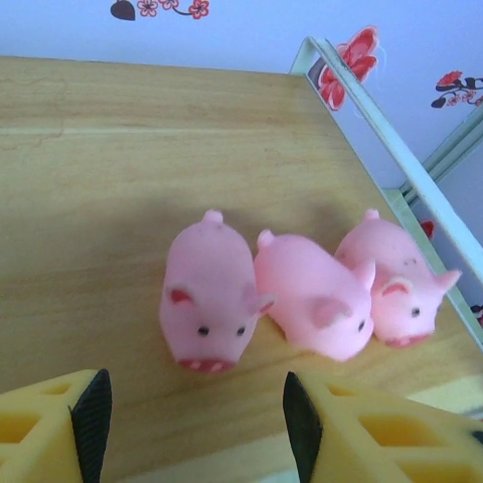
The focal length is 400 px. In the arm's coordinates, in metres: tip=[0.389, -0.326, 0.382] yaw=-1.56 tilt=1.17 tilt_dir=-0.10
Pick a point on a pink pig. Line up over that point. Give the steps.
Pink pig: pixel (322, 307)
Going straight down, the gripper lands at: (171, 399)
Offset right in the image ≈ 0.040 m
Offset up in the image ≈ 0.025 m
Image right, in the arm's axes = (cos(yaw), sin(yaw)) = (cos(-1.56), sin(-1.56)) = (0.011, -1.000)
Image up, in the arm's axes = (-sin(yaw), cos(yaw)) = (1.000, 0.011)
Move = offset right * image right + offset up * image up = 0.040 * (0.011, -1.000) + 0.025 * (1.000, 0.011) = (0.025, -0.040) m
Goal = tip + move = (0.389, -0.326) + (0.025, -0.040) = (0.414, -0.366) m
Length of the move = sqrt(0.025^2 + (-0.040)^2) = 0.047 m
Lined up already (within 0.02 m)? 0.047 >= 0.02, so no
